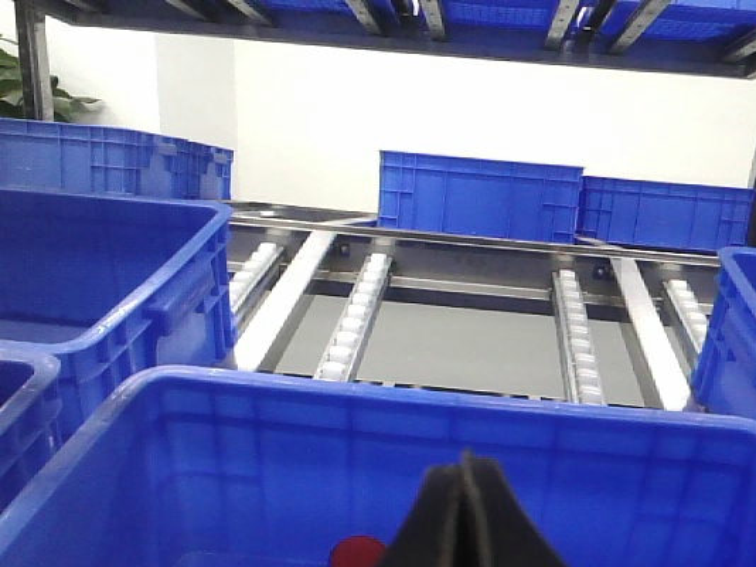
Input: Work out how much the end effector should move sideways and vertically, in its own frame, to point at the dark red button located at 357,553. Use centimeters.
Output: Left by 6.4 centimeters; down by 22.5 centimeters.
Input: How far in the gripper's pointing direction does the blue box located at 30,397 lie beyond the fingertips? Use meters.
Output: 0.291 meters.
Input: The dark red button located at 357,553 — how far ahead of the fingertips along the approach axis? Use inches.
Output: 10.7 inches.
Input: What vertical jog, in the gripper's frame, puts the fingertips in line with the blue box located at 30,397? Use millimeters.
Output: Down by 124 millimeters.
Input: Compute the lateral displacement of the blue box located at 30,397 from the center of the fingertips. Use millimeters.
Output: Left by 263 millimeters.
